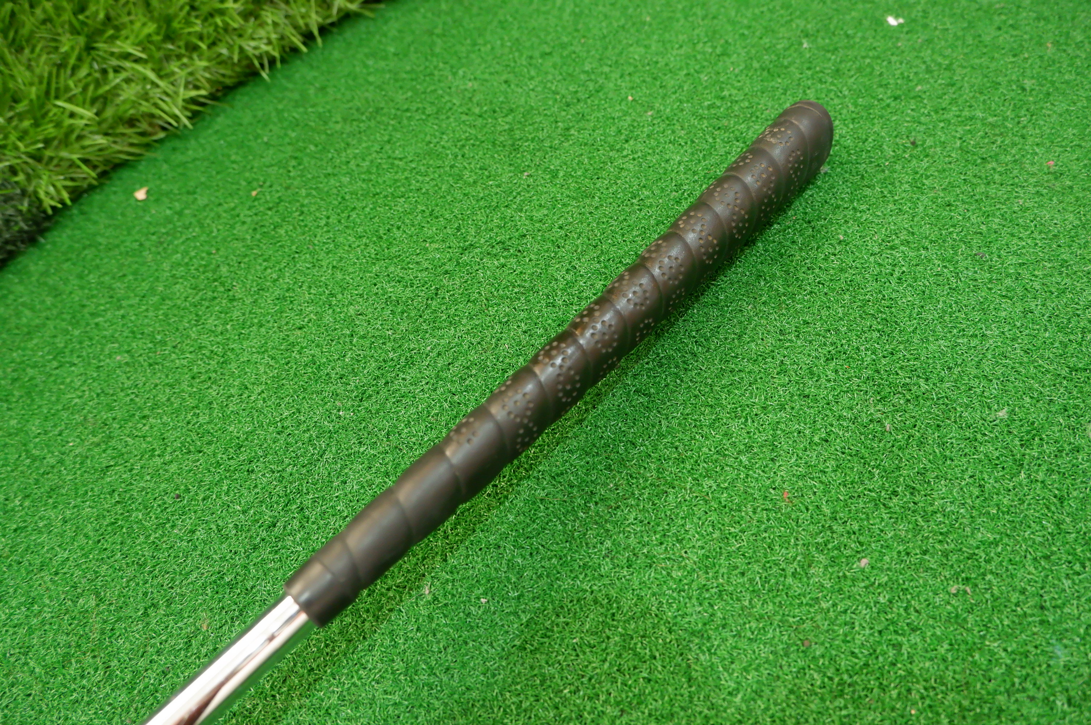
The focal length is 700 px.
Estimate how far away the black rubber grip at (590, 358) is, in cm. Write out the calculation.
Opposite edges: (304, 609), (828, 117)
Physical size ≈ 26.3 cm
Size in pixels = √((828 − 304)² + (609 − 117)²) = 719 px
Distance from the camera = focal length × physical size / size in pixels = 700 × 26.3 / 719 = 25.6 cm
